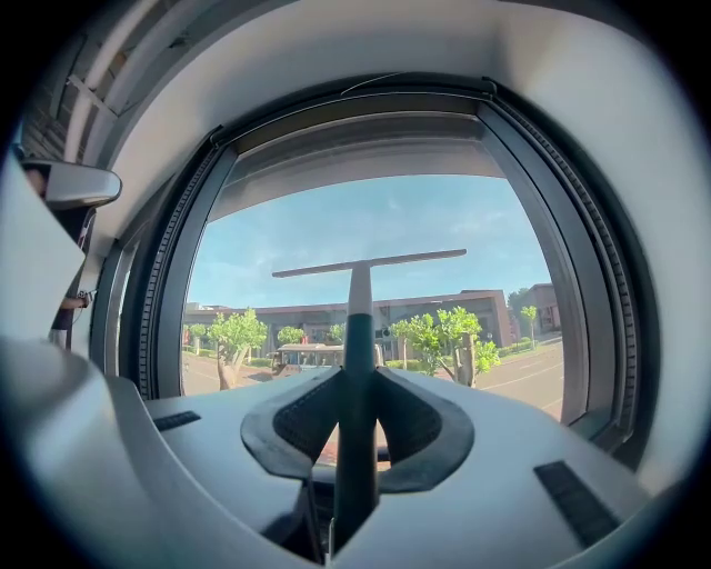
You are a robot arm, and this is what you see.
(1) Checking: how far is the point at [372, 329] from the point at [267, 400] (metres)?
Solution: approximately 0.08 m
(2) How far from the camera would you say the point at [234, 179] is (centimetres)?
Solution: approximately 41 cm
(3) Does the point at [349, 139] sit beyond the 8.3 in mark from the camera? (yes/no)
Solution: yes
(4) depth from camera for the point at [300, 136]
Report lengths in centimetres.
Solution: approximately 39 cm
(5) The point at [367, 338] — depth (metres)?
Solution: approximately 0.11 m
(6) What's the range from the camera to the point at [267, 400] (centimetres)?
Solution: approximately 6 cm
